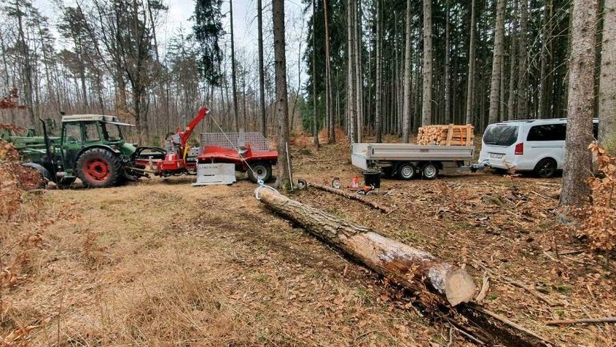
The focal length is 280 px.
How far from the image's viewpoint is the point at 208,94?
27.5 meters

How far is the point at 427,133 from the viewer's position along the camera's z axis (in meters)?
10.6

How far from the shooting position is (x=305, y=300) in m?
2.86

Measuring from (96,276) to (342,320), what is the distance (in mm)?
2974

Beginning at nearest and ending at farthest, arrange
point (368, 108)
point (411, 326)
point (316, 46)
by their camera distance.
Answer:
point (411, 326), point (316, 46), point (368, 108)

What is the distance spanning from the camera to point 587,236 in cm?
354

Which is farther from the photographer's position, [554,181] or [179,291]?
[554,181]

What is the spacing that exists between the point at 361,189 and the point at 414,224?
2608 mm

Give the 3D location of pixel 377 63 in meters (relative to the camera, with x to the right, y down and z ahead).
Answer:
(3.80, -6.01, 15.68)

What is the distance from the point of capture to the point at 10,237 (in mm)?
4116

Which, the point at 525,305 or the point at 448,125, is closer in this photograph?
the point at 525,305

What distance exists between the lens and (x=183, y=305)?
8.31ft

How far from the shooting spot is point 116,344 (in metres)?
2.09

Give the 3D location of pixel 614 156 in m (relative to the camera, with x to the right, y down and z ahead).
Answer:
(4.00, -0.22, 3.72)

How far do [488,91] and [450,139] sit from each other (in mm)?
23465

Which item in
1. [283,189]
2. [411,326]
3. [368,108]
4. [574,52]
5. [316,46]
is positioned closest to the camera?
[411,326]

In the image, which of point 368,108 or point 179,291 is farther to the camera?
point 368,108

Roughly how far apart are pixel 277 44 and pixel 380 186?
14.9ft

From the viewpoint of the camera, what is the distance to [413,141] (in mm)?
20904

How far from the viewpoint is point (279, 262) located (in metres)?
3.64

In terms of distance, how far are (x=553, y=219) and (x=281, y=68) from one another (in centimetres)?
603

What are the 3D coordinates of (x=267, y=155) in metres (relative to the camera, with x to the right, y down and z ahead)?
(-1.27, -0.56, 8.92)

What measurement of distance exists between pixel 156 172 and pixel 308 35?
14.4 metres
